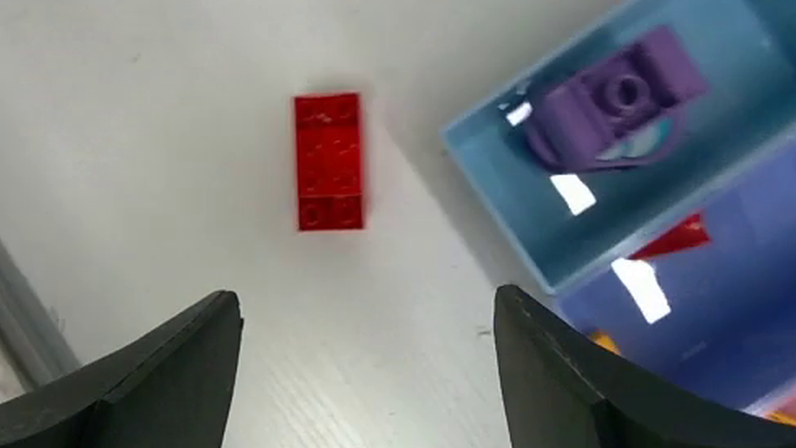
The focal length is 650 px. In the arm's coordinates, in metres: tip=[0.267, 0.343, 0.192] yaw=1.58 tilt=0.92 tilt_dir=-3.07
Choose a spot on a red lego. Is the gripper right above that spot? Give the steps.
Red lego: pixel (329, 156)
Spot straight below the gripper: (408, 271)
Error right in the image ≈ -0.035 m
Error up in the image ≈ 0.053 m
Image right, in the arm's axes = (cos(yaw), sin(yaw)) = (cos(1.58), sin(1.58)) = (-0.009, 1.000)
Image up, in the arm's axes = (-sin(yaw), cos(yaw)) = (-1.000, -0.009)
Move = error right * image right + error up * image up = -0.035 * (-0.009, 1.000) + 0.053 * (-1.000, -0.009) = (-0.053, -0.035) m
Goal = tip + move = (0.267, 0.343) + (-0.053, -0.035) = (0.214, 0.308) m
Distance to move = sqrt((-0.053)^2 + (-0.035)^2) = 0.064 m
Lined up (within 0.02 m)? 0.064 >= 0.02, so no
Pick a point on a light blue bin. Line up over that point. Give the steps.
Light blue bin: pixel (790, 10)
Spot straight below the gripper: (408, 271)
Error right in the image ≈ 0.169 m
Error up in the image ≈ 0.112 m
Image right, in the arm's axes = (cos(yaw), sin(yaw)) = (cos(1.58), sin(1.58)) = (-0.009, 1.000)
Image up, in the arm's axes = (-sin(yaw), cos(yaw)) = (-1.000, -0.009)
Move = error right * image right + error up * image up = 0.169 * (-0.009, 1.000) + 0.112 * (-1.000, -0.009) = (-0.114, 0.168) m
Goal = tip + move = (0.267, 0.343) + (-0.114, 0.168) = (0.153, 0.511) m
Distance to move = sqrt((-0.114)^2 + 0.168^2) = 0.203 m
Lined up before moving (within 0.02 m)? 0.203 >= 0.02, so no
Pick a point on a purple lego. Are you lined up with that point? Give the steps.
Purple lego: pixel (590, 123)
Spot straight below the gripper: (408, 271)
Error right in the image ≈ 0.075 m
Error up in the image ≈ 0.058 m
Image right, in the arm's axes = (cos(yaw), sin(yaw)) = (cos(1.58), sin(1.58)) = (-0.009, 1.000)
Image up, in the arm's axes = (-sin(yaw), cos(yaw)) = (-1.000, -0.009)
Move = error right * image right + error up * image up = 0.075 * (-0.009, 1.000) + 0.058 * (-1.000, -0.009) = (-0.059, 0.074) m
Goal = tip + move = (0.267, 0.343) + (-0.059, 0.074) = (0.208, 0.417) m
Distance to move = sqrt((-0.059)^2 + 0.074^2) = 0.095 m
Lined up (within 0.02 m)? 0.095 >= 0.02, so no
